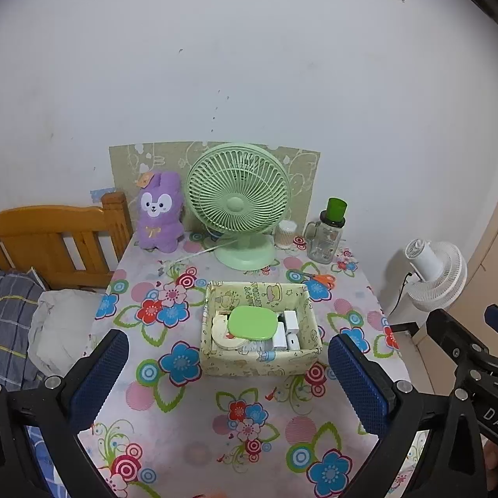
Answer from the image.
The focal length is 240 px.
Q: Would denying that the green desk fan is to the right of the purple plush rabbit be a mistake?
a. no b. yes
A: b
Q: In which direction, leftward or rightward from the camera, would a sideways sweep of the purple plush rabbit bring it into contact with the green desk fan?
a. leftward b. rightward
A: b
Q: Of two statements, 'the wooden headboard at (31, 233) is left of the centre' and 'the wooden headboard at (31, 233) is right of the centre', which is false, the second or the first?
a. the second b. the first
A: a
